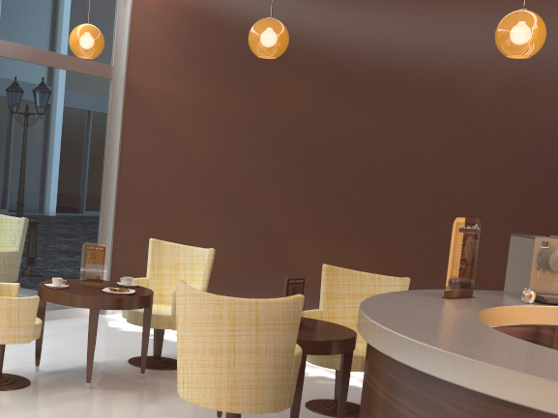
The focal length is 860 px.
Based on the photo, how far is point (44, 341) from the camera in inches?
294

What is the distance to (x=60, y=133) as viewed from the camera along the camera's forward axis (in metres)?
8.37

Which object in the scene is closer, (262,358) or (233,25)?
(262,358)

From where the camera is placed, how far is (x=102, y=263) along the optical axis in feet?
21.1

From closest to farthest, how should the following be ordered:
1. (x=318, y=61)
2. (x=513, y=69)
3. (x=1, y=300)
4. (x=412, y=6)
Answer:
(x=1, y=300) < (x=513, y=69) < (x=412, y=6) < (x=318, y=61)

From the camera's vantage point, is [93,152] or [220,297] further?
[93,152]

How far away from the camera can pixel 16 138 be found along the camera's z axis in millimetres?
7885

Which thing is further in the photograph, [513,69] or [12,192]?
[12,192]

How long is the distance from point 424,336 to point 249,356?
155 cm

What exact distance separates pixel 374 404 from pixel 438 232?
3.68m

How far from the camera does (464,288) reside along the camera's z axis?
4.53 m

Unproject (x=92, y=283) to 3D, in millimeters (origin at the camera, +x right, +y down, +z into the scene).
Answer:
(-1425, 567, 6445)

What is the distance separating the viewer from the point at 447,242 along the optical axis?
22.7 ft

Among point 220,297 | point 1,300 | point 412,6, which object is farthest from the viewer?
point 412,6

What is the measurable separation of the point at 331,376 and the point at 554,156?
253 cm

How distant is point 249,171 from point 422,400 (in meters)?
5.27

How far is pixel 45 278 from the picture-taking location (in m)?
8.37

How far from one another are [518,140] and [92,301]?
3.34 meters

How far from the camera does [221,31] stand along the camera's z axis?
8402 millimetres

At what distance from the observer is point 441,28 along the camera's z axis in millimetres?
7066

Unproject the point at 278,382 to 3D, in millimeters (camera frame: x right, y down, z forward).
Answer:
(-5, 946, 4631)

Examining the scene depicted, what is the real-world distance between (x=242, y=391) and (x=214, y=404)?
172 millimetres

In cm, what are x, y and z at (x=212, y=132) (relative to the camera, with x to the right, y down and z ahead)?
(-66, -75, 844)
